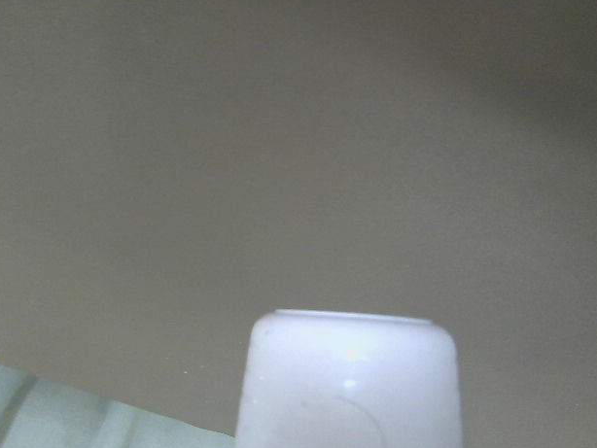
Prompt: What's the distance to the spot at x=522, y=12 from the camera position? (in mm) A rough figure will do. Reply in plain English.
Response: Looks like 155mm.

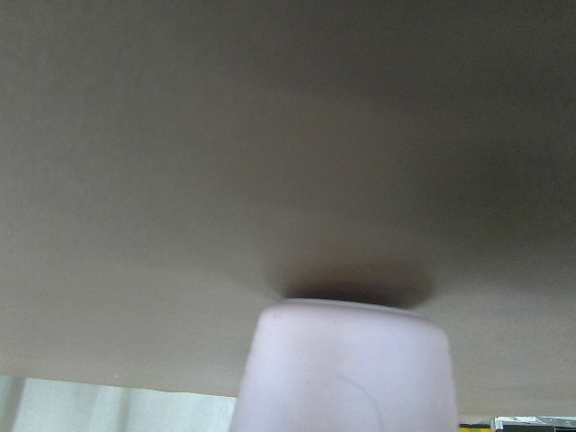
Prompt: What's the distance to the spot at x=476, y=229 from the camera position? (in mm) A rough figure will do. Reply in plain English.
Response: Looks like 90mm.

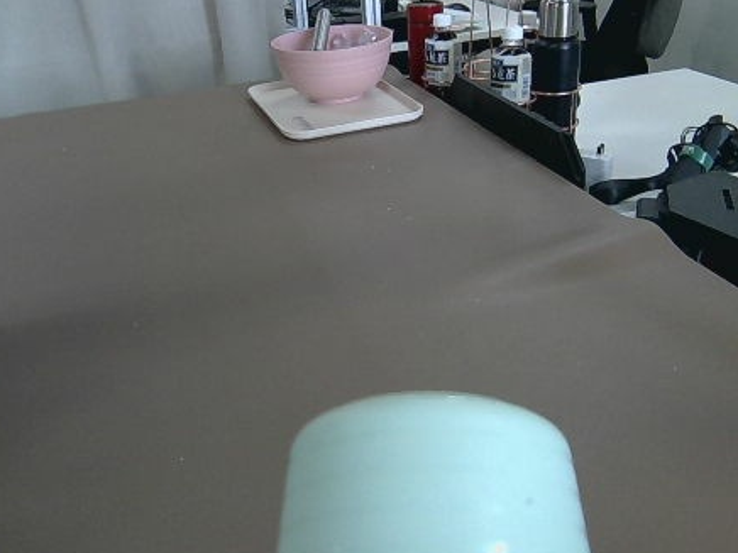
Prompt: What's the distance to the spot at x=332, y=489 from the camera position? (in mm) A rough figure will do. Reply in plain English.
Response: Looks like 124mm.

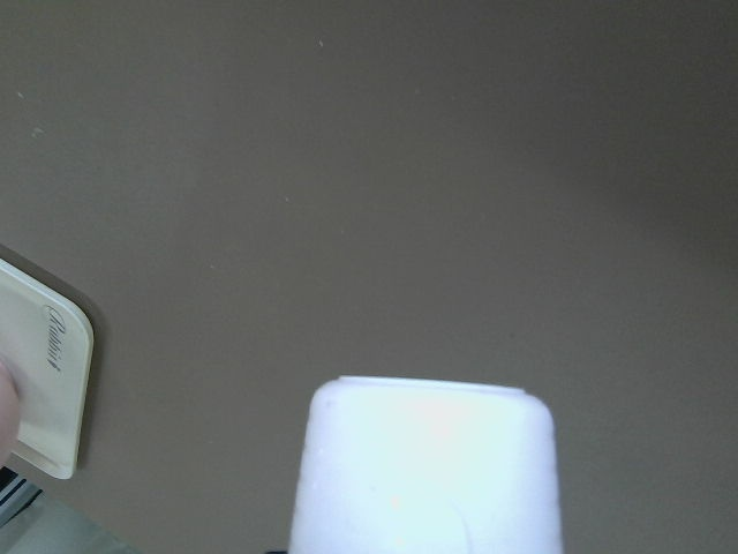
Prompt: What's the distance to the spot at x=30, y=214 from the camera position? (in mm) A rough figure will do. Reply in plain English.
Response: Looks like 451mm.

